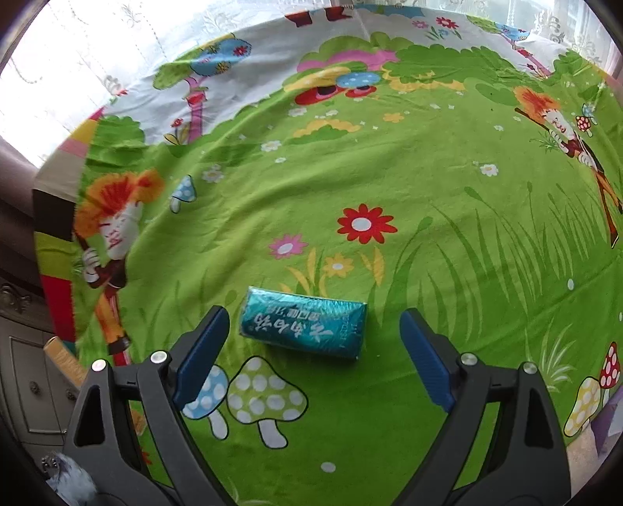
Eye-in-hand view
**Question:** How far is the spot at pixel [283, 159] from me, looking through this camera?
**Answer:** approx. 20.8 cm

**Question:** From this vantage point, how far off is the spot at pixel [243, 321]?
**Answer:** approx. 12.8 cm

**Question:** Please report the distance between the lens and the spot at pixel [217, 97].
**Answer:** approx. 27.3 cm

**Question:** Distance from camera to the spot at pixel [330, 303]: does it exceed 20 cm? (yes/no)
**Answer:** no

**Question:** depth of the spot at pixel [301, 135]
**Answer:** approx. 21.7 cm

